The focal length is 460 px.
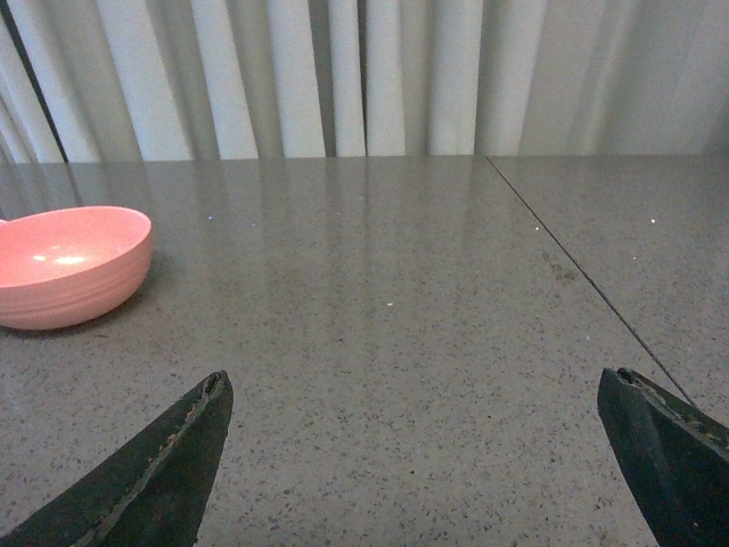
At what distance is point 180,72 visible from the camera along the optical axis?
2.232 ft

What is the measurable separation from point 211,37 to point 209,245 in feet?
1.212

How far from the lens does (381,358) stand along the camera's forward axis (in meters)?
0.296

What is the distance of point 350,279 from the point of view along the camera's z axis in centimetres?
38.5

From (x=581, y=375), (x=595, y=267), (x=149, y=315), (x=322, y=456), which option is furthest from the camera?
(x=595, y=267)

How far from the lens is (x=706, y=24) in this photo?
64.4 centimetres

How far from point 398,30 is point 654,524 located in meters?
0.680

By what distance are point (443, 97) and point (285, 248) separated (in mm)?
401

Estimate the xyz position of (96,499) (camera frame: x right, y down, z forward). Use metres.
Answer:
(-0.038, 0.031, 0.063)

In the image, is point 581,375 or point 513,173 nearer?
point 581,375

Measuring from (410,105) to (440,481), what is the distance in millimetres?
611

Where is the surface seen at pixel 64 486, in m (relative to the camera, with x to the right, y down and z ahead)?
(-0.145, 0.100, 0.217)

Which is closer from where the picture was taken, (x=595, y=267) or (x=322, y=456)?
(x=322, y=456)

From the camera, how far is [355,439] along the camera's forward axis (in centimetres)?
24.0

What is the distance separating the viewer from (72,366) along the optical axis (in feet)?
0.950

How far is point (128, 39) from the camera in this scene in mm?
634

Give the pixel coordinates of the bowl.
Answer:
(72,263)

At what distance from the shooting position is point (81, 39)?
0.655 m
